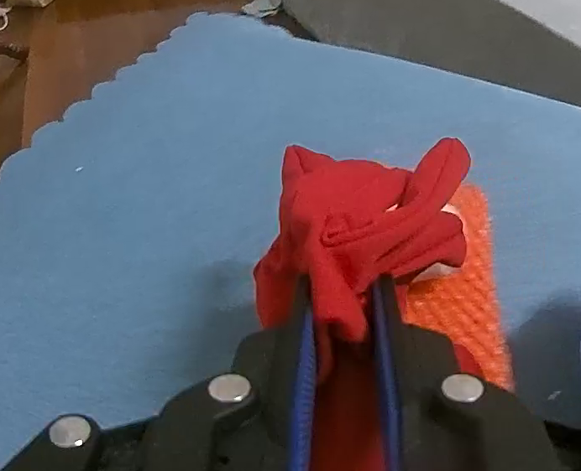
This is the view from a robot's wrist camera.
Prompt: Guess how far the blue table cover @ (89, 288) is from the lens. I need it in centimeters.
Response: ~24.0 centimetres

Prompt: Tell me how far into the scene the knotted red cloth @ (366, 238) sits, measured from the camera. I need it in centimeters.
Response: ~10.2 centimetres

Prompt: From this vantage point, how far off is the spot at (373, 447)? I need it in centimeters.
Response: ~9.8 centimetres

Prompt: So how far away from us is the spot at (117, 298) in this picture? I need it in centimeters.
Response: ~23.8 centimetres

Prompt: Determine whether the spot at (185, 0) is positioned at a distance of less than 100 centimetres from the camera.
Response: No

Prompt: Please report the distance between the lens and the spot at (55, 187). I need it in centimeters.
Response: ~29.4 centimetres

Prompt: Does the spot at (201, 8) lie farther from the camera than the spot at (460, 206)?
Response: Yes

